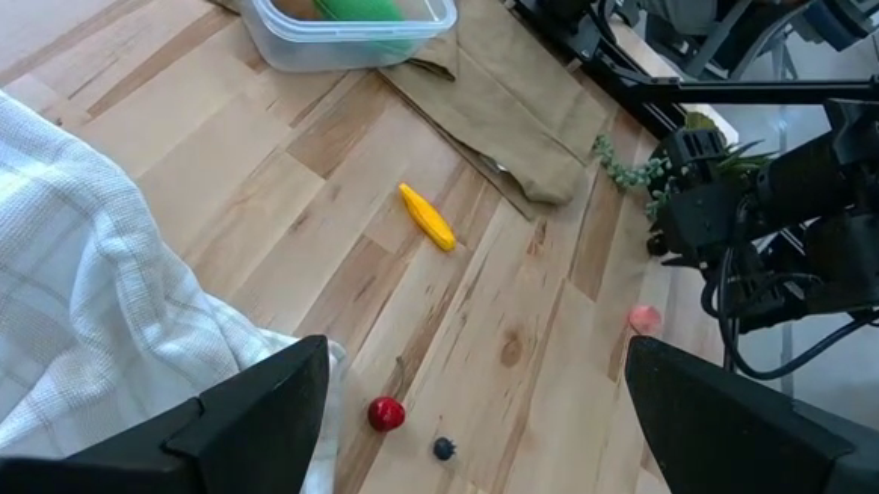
To tow the white checked cloth @ [97, 337] closer to the centre of the photo, which side of it should the rope be tied to, right or left?
=> right
To measure how far the red berry is from the gripper, holding the tape's zero end at the gripper, which way would the tape run as seen from the camera, left or right?
=> left
